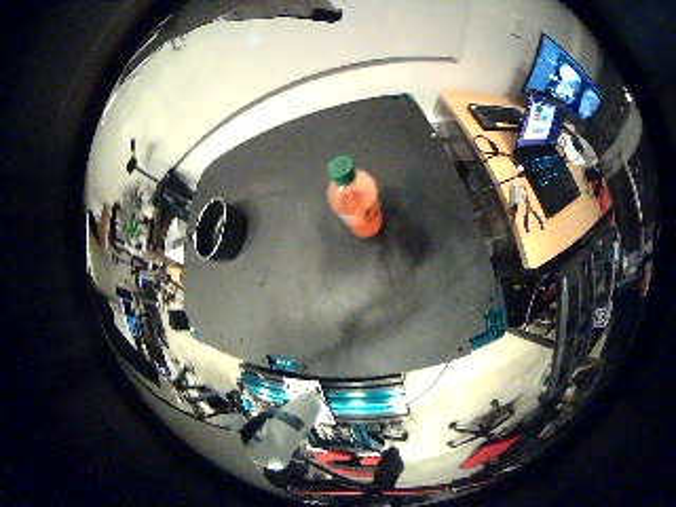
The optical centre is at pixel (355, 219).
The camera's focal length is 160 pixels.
Seen from the camera, of the surface at x=248, y=224 and the dark grey table at x=317, y=286 the further one is the surface at x=248, y=224.
The surrounding floor at x=322, y=91 sits 535 mm from the camera.
Measured in 3D, the distance from the surrounding floor at x=322, y=91 to the orange bottle at x=355, y=199 is 616 mm.
From the lens, the orange bottle at x=355, y=199 is about 207 mm away.
